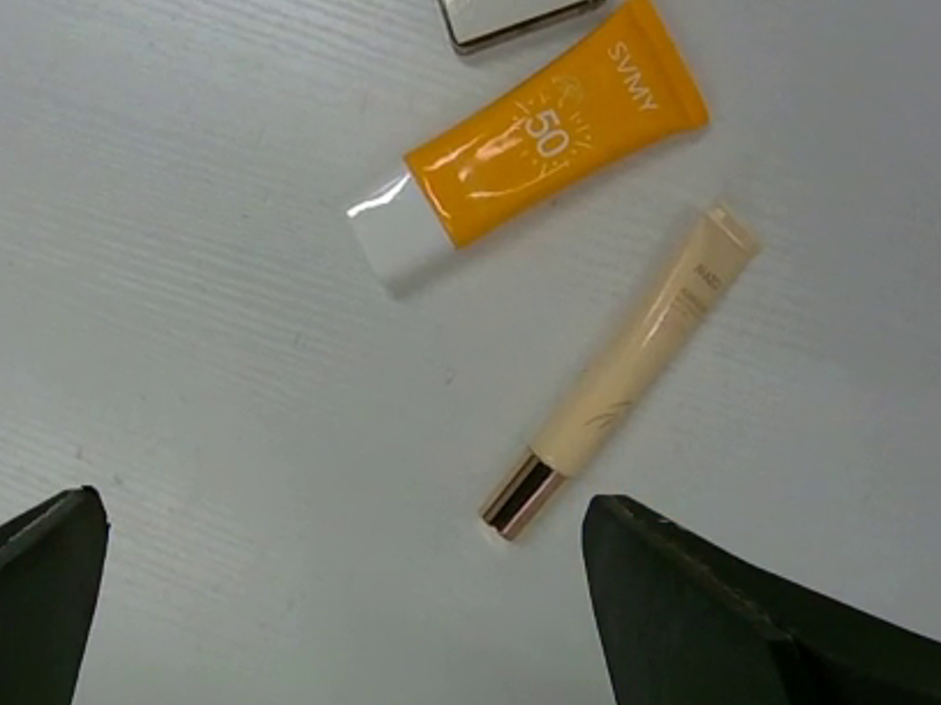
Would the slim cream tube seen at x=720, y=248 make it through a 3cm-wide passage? Yes.
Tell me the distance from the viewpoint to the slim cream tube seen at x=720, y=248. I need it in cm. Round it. Its depth is about 28cm.
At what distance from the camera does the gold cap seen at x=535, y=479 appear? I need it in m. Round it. Its depth is about 0.30m.
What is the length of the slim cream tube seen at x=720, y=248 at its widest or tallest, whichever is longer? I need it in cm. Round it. Probably 12cm.
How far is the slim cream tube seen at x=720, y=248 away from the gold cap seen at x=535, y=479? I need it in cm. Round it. I get 9cm.
